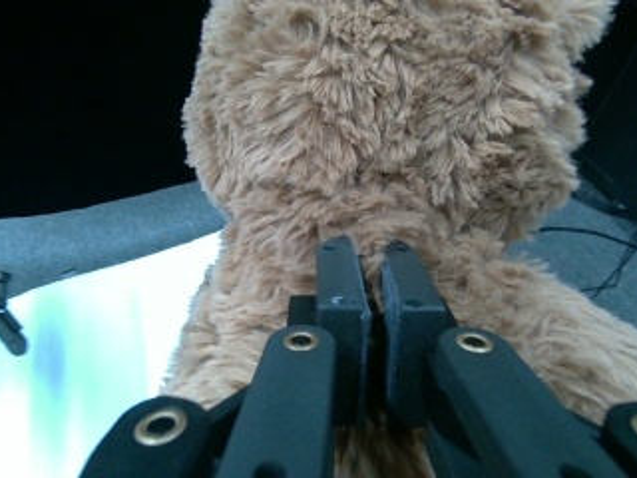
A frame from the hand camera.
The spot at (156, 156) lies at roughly 119.5 centimeters from the camera.
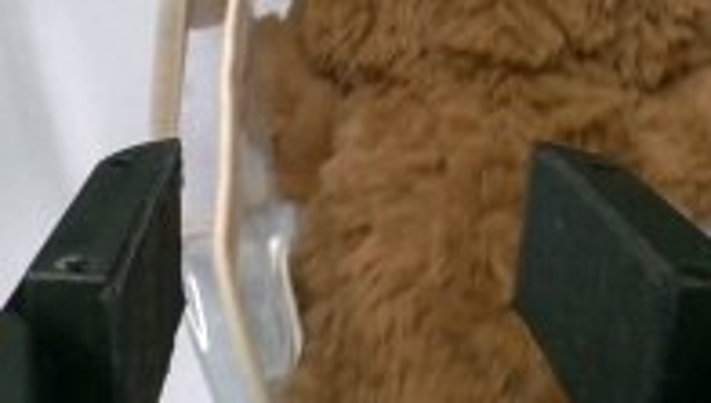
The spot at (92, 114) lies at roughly 43.0 centimeters from the camera.
